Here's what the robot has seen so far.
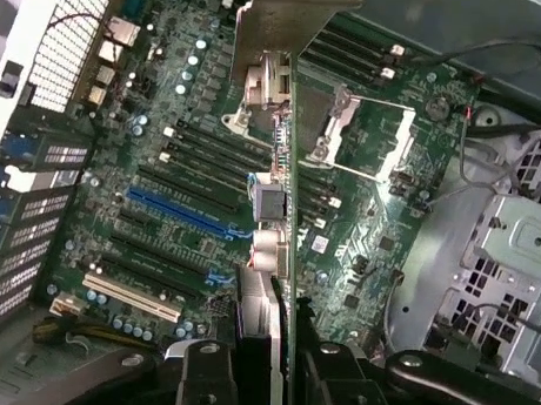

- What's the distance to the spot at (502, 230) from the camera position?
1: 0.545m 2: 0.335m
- 2
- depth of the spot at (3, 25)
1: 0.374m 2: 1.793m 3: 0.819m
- 1
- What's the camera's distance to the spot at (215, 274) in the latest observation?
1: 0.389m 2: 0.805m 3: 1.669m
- 1
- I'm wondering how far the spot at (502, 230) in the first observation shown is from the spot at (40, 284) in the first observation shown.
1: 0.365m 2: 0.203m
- 1
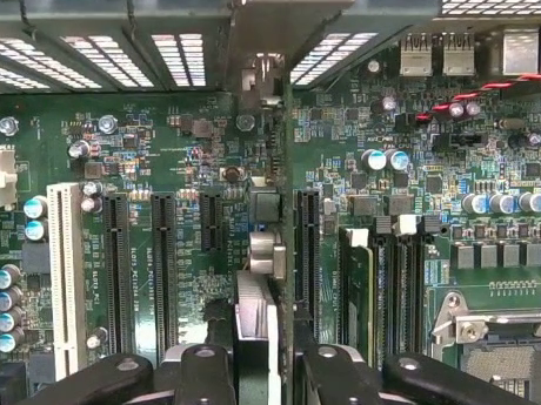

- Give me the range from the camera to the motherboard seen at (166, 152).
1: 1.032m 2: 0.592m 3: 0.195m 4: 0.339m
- 3
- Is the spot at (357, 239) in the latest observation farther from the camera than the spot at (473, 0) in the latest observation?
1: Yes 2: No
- 1
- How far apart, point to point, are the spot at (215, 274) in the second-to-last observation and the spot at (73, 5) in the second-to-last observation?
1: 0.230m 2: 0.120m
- 1
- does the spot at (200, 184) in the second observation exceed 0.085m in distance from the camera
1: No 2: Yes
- 2
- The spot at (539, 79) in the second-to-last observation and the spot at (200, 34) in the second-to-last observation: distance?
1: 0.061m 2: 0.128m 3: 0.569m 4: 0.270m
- 4
